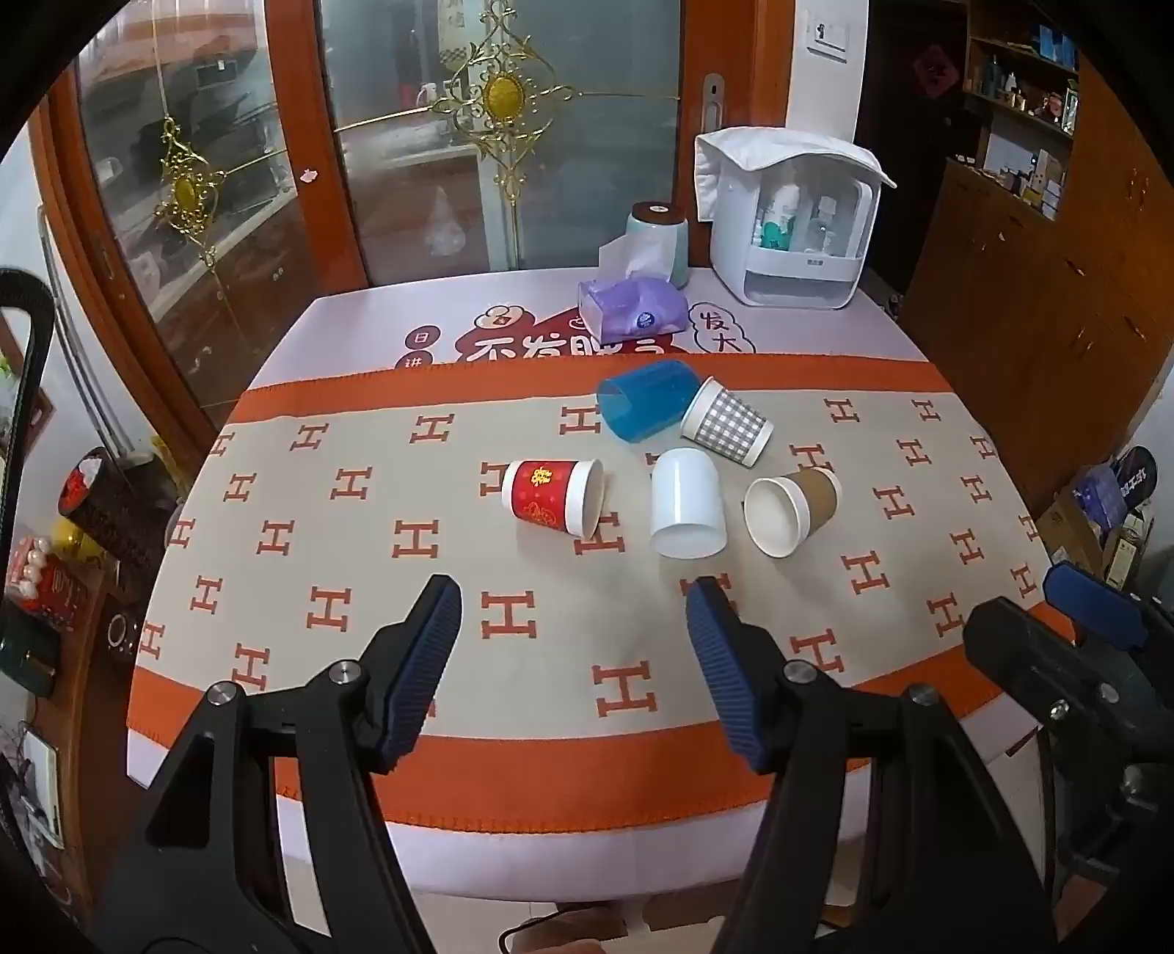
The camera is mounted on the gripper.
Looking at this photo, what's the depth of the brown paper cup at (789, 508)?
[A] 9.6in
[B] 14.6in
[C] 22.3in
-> B
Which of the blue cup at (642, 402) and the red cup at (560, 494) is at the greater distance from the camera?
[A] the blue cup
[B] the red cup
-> A
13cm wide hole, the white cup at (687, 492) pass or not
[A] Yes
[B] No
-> A
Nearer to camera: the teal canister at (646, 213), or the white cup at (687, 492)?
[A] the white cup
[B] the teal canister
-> A
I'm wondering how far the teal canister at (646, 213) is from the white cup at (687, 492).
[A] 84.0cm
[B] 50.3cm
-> B
